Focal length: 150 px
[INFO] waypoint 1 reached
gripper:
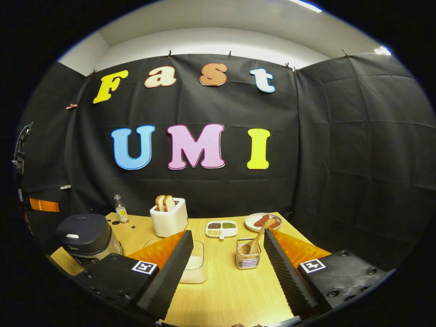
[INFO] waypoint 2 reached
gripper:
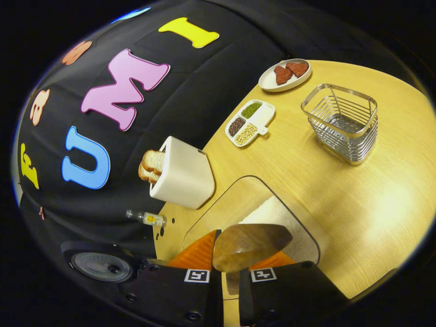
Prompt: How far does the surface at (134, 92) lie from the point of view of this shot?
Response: Somewhere near 45.7 cm.

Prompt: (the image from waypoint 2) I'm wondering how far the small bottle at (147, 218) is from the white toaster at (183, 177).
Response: Close to 36.0 cm.

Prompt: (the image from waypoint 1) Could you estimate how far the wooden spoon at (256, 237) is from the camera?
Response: Looks like 40.1 cm.

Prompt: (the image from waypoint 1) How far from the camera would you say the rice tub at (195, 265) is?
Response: About 39.1 cm.

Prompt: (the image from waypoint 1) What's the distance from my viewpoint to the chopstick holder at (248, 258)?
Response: Estimated at 35.7 cm.

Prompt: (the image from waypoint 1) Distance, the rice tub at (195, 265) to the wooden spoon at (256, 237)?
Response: About 25.2 cm.

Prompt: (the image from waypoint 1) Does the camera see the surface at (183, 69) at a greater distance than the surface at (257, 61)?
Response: Nope.

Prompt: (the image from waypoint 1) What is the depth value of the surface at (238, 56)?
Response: 97.3 cm, roughly.

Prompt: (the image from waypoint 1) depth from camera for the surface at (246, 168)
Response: The camera is 98.7 cm from the surface at (246, 168).

